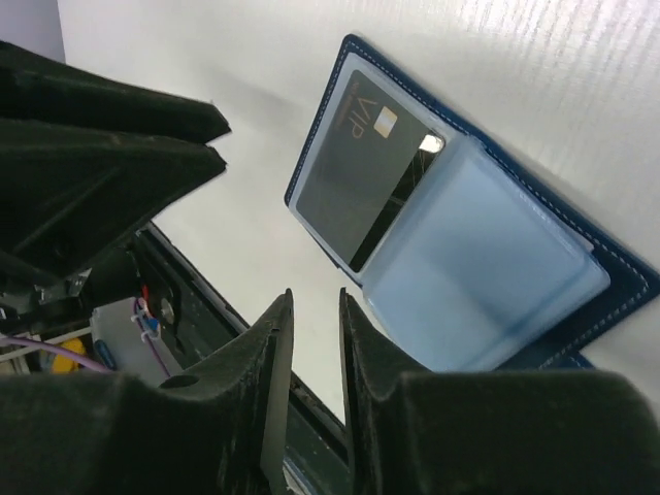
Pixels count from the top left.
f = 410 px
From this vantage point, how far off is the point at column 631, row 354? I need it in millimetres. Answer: That's 136 millimetres.
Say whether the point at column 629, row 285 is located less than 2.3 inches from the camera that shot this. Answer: no
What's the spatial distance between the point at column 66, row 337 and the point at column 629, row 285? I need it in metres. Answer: That's roughly 2.722 metres.
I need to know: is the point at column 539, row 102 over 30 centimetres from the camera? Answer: no
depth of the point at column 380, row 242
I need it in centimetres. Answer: The point at column 380, row 242 sits about 19.3 centimetres away.
